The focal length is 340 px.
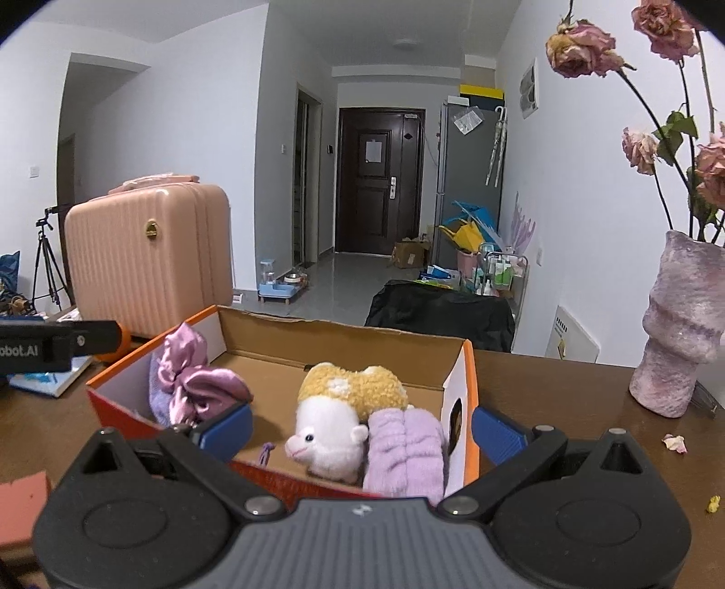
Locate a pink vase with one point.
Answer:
(680, 326)

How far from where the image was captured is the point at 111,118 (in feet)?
7.62

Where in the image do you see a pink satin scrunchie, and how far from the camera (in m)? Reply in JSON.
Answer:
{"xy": [199, 385], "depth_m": 0.258}

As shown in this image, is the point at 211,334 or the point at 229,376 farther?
the point at 211,334

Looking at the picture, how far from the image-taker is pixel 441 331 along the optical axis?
1.15 metres

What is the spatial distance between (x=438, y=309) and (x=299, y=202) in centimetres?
284.8

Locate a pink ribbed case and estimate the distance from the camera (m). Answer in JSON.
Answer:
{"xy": [150, 263], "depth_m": 0.395}

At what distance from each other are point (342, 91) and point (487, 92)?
240.0 cm

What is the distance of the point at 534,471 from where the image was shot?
0.218 ft

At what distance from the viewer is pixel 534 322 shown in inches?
61.93

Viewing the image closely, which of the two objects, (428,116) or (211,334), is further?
(428,116)

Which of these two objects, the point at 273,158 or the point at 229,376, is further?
the point at 273,158

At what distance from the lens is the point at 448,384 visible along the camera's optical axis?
14.84 inches

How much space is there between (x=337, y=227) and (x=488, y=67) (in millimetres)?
2997

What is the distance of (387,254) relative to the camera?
15.558 ft

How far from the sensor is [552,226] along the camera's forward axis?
4.535ft

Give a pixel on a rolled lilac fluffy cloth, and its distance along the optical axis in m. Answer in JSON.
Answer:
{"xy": [405, 453], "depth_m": 0.231}

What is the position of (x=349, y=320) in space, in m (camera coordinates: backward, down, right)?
(-2.648, -0.056, -0.113)

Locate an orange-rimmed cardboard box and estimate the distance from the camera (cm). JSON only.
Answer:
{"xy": [471, 362], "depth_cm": 31.1}

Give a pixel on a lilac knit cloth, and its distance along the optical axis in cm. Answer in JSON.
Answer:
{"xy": [156, 399], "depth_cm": 26.8}

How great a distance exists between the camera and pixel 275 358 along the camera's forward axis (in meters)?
0.43

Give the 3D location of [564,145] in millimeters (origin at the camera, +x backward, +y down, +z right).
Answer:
(-1160, -819, 905)

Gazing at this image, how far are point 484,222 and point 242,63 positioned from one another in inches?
92.79
